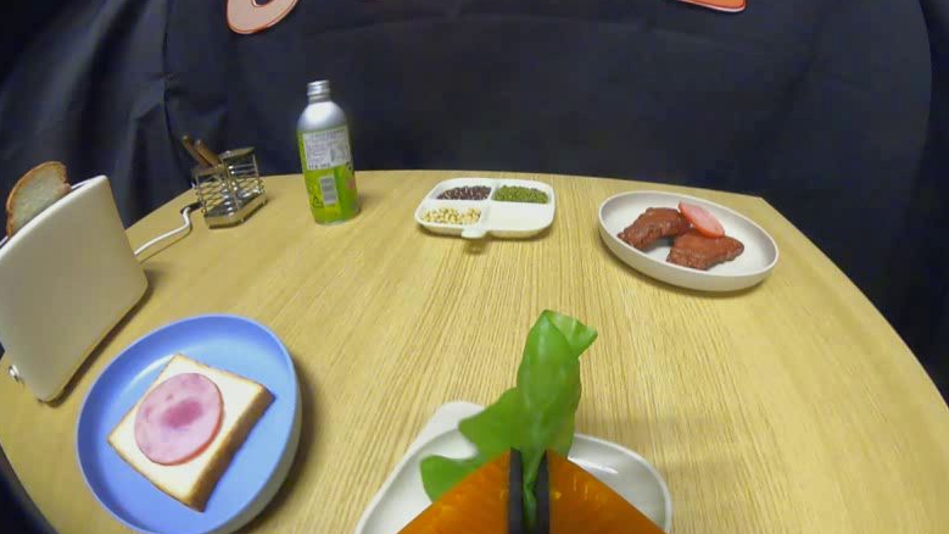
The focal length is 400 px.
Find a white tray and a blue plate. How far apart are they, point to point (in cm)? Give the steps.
White tray: at (512, 220), depth: about 44.6 cm
Blue plate: at (224, 341), depth: about 24.5 cm
Offset across the image: about 26.1 cm
Depth offset = 44.6 - 24.5 = 20.1 cm
Total distance = sqrt(offset across the image^2 + depth offset^2) = sqrt(26.1^2 + 20.1^2) = 32.9 cm
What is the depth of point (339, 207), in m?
0.448
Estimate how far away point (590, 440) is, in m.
0.202
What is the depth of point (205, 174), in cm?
38.5
